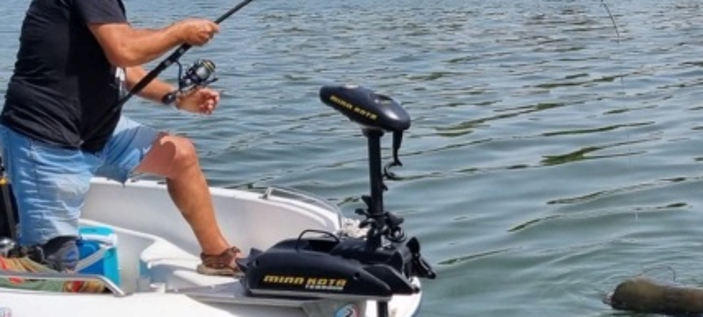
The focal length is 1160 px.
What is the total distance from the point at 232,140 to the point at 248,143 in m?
0.36

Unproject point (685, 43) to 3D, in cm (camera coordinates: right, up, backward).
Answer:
(522, 181, -1771)

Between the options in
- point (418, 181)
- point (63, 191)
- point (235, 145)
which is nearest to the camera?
point (63, 191)

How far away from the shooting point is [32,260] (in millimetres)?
5624

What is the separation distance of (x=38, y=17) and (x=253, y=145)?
263 inches

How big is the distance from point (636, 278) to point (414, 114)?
6765 millimetres

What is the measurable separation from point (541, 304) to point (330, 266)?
235 centimetres

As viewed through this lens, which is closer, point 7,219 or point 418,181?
point 7,219

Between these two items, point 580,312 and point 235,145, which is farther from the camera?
point 235,145

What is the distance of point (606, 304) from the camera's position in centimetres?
628

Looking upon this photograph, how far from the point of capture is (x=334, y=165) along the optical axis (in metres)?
10.6

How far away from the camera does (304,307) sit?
15.6 feet

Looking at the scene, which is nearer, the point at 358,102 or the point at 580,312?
the point at 358,102

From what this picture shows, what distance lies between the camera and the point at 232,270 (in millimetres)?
5601

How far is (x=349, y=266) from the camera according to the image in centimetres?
443

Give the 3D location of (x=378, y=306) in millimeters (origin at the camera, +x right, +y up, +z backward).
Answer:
(108, -571, -4528)

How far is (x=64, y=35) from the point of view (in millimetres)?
5318

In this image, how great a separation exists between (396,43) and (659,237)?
13.1 metres

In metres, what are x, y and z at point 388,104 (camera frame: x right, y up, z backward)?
(0.14, 0.20, -4.41)

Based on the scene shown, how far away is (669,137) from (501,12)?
47.5 ft

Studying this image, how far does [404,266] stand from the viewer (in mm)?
4558

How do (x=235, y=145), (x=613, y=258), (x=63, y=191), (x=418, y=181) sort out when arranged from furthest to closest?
(x=235, y=145), (x=418, y=181), (x=613, y=258), (x=63, y=191)

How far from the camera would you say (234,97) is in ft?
49.5
